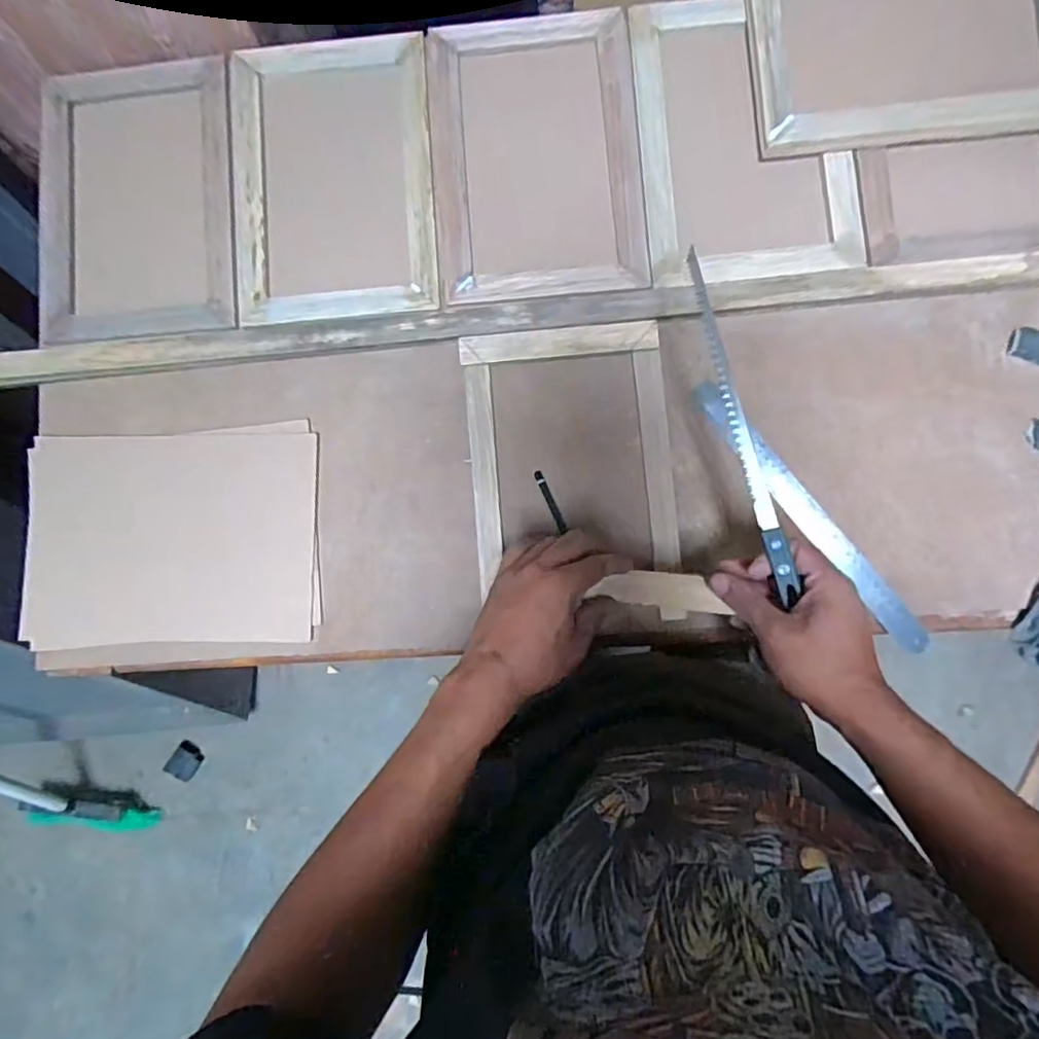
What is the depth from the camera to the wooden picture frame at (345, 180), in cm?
64.1
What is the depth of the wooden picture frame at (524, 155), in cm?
63.5
